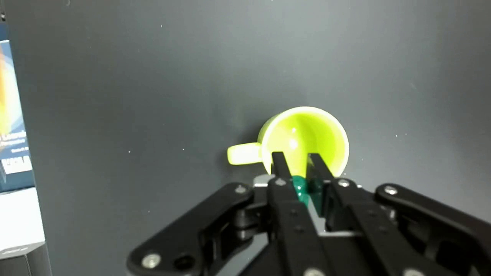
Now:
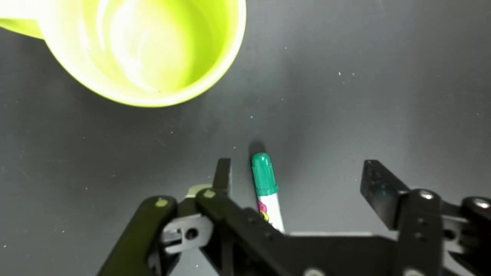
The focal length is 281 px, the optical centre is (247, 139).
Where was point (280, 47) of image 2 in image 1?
[356, 129]
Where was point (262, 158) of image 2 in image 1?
hidden
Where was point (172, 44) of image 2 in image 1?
[293, 143]
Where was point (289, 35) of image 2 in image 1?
[360, 121]
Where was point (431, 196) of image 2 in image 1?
on the gripper
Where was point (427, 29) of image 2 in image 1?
[453, 94]
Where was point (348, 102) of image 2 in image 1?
[408, 152]
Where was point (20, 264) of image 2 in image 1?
out of view
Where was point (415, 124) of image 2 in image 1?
[461, 157]
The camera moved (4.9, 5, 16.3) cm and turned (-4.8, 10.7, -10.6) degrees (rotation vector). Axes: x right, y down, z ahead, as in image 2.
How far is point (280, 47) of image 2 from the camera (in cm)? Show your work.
Same point in image 1: (356, 129)
Lens distortion: small
Corrected for the turn = (356, 129) rotated by (4.8, -10.7, 10.6) degrees = (302, 121)
Disparity in y = 121 − 47 = 74 px
Pixels from centre = 121 − 139 = -18 px
Depth = (focal length × move down − pixels from centre × move ahead) / disparity = (281 × 5 − (-18) × 16.3) / 74 = (1405 − (-293.4)) / 74 = 1698.4 / 74 = 23.0 cm
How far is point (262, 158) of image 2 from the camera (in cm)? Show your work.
Same point in image 1: hidden, so can't triangulate
Depth by eye ≈ 23.2 cm
